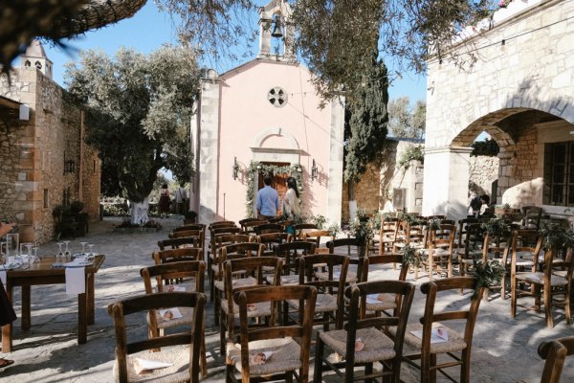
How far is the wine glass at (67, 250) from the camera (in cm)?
408.6
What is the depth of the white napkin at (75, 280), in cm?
366.8
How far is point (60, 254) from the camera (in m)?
4.04
